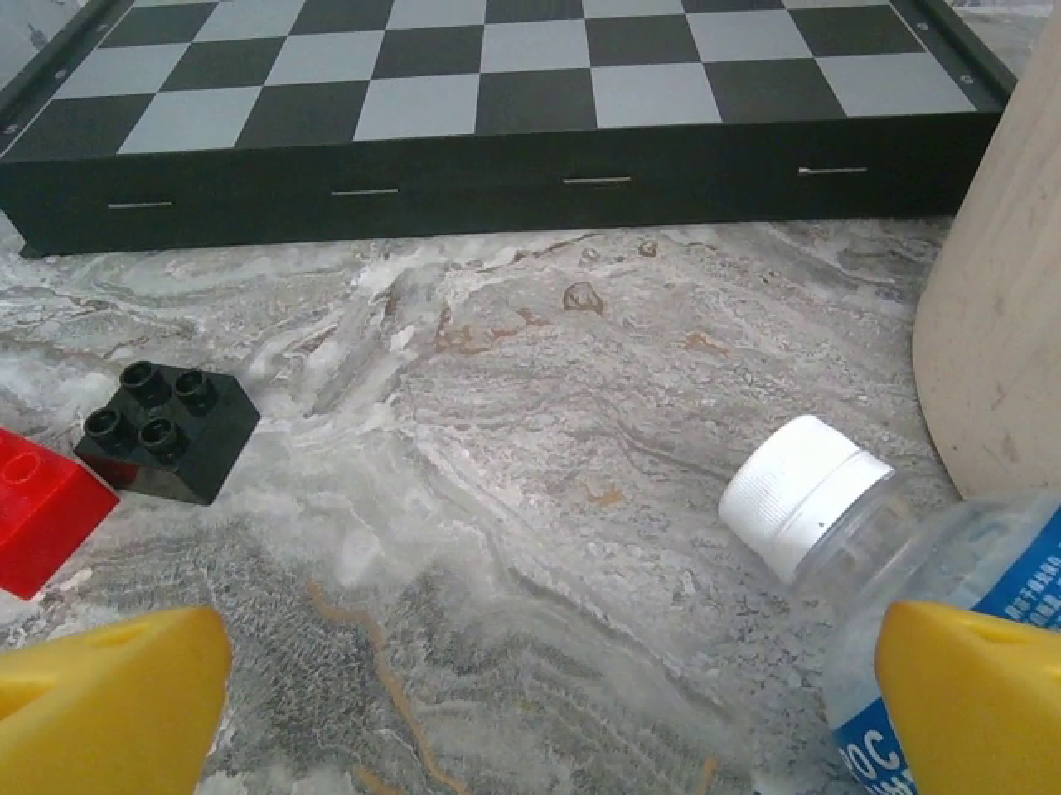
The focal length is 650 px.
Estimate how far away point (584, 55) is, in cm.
23.8
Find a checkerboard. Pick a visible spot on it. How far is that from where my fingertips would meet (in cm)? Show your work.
Where the fingertips would meet: pixel (547, 643), depth ≈ 9.3 cm
Checkerboard: pixel (186, 75), depth ≈ 24.5 cm
Forward = object depth − fingertip depth = 24.5 − 9.3 = 15.2 cm
Right of the fingertips ≈ -13.5 cm
Down from the fingertips ≈ -15.8 cm
Total distance = √(forward² + right² + down²) = √(15.2² + (-13.5)² + (-15.8)²) = 25.7 cm
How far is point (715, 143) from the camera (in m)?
0.210
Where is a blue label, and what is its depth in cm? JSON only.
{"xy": [1025, 597], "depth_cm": 9.2}
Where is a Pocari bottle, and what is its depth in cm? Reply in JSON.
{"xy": [813, 501], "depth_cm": 12.0}
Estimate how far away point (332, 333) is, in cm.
21.4
